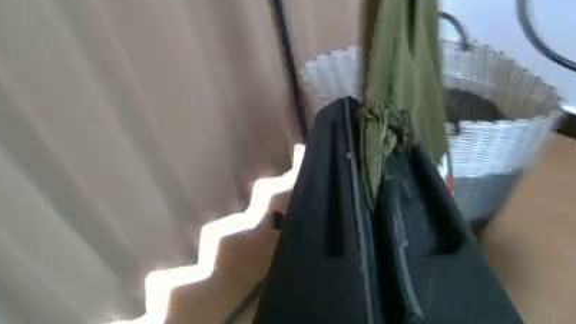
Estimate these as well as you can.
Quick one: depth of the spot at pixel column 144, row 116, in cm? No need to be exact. Roughly 100 centimetres
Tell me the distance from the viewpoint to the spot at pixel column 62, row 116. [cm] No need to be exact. Roughly 88 centimetres
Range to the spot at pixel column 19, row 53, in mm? Roughly 778 millimetres
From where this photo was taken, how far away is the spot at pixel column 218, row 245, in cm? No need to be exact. Roughly 134 centimetres
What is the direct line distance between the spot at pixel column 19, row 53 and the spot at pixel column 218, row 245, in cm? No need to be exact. Roughly 73 centimetres
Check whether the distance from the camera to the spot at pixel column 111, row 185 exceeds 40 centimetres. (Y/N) Y
